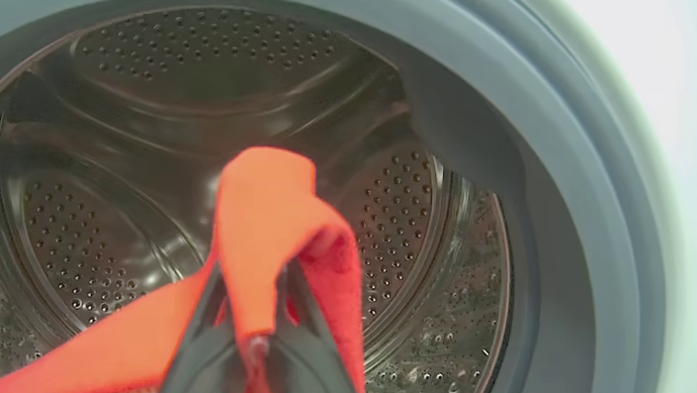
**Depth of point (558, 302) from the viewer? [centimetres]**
18.8 cm

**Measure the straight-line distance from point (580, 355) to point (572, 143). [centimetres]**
7.8 cm

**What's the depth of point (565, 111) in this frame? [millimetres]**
151 mm

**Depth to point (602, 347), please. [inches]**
7.0 in

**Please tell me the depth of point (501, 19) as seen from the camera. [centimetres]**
14.3 cm

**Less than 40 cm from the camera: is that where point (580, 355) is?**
yes

